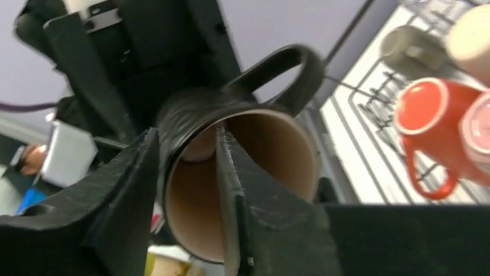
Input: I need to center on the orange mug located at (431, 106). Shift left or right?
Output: right
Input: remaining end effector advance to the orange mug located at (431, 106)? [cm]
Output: roughly 12.7 cm
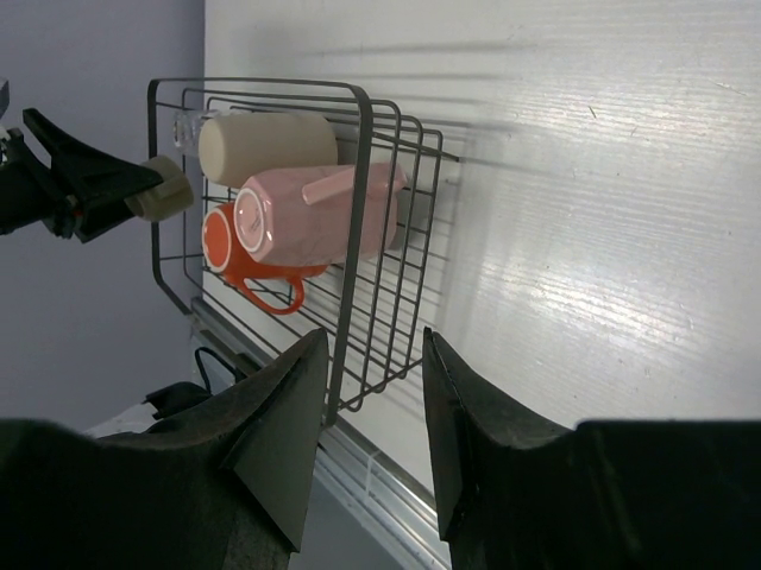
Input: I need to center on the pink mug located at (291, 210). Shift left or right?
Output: left
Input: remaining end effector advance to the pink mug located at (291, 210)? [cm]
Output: roughly 16.8 cm
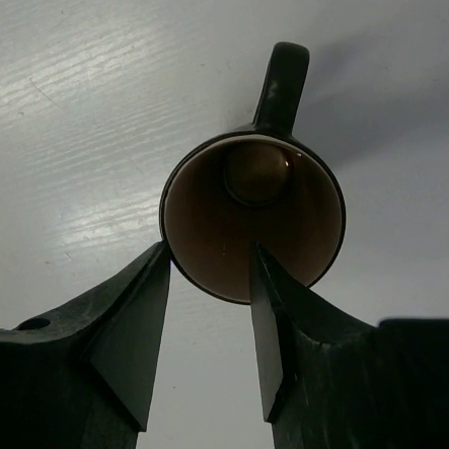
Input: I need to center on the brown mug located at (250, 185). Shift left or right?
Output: right
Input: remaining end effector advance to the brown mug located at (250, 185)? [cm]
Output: roughly 6.4 cm
